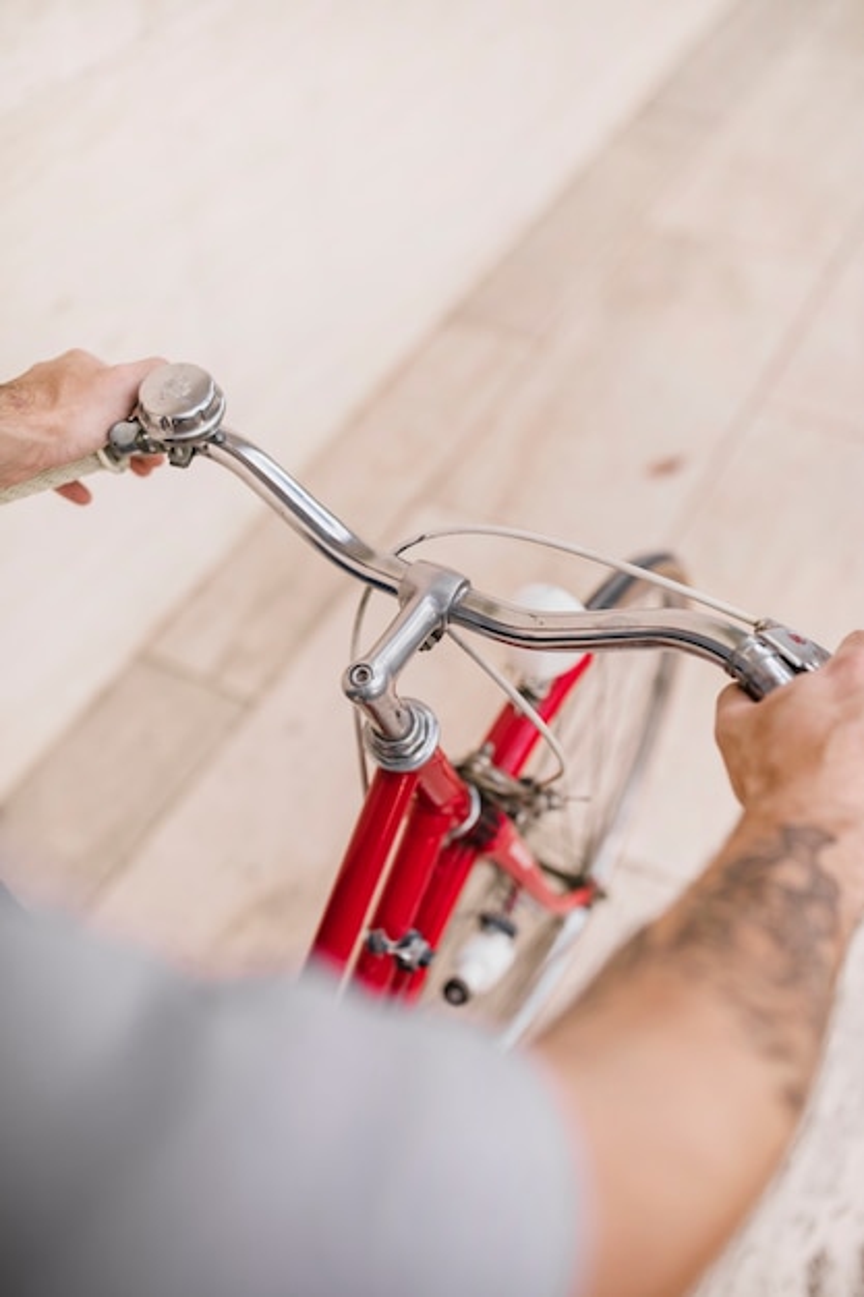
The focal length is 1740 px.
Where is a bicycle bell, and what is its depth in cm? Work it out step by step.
Position in the image: (179, 405)
Opposite edges: (135, 411), (224, 398)
Apparent span = √((224 - 135)² + (411 - 398)²) = 90 px
Real span ≈ 5.5 cm
Distance from the camera = focal length · real span / apparent span = 1740 · 5.5 / 90 = 106.3 cm
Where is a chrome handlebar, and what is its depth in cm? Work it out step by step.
Position in the image: (434, 589)
Opposite edges: (110, 434), (763, 695)
Apparent span = √((763 - 110)² + (695 - 434)²) = 703 px
Real span ≈ 40.5 cm
Distance from the camera = focal length · real span / apparent span = 1740 · 40.5 / 703 = 100.2 cm
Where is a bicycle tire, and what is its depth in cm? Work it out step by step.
Position in the image: (585, 821)
Opposite edges: (490, 1024), (672, 556)
Apparent span = √((672 - 490)² + (1024 - 556)²) = 502 px
Real span ≈ 49.9 cm
Distance from the camera = focal length · real span / apparent span = 1740 · 49.9 / 502 = 173.0 cm
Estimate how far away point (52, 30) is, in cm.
153.3
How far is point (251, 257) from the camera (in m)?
1.906
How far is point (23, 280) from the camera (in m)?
1.583
